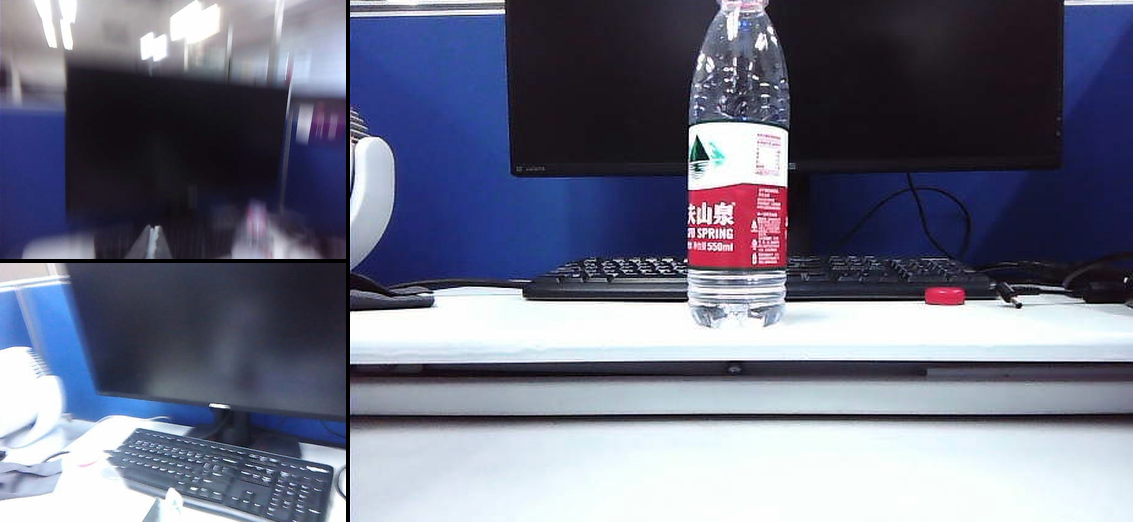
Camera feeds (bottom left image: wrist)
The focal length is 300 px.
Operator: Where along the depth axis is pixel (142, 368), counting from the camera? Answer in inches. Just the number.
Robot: 24.1
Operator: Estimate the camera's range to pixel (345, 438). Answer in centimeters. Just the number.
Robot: 61.5
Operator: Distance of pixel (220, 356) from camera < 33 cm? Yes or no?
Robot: no
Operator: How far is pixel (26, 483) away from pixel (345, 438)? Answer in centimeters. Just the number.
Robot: 66.4
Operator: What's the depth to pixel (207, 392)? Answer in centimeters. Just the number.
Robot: 56.1
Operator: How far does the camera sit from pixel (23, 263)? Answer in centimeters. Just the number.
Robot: 170.7
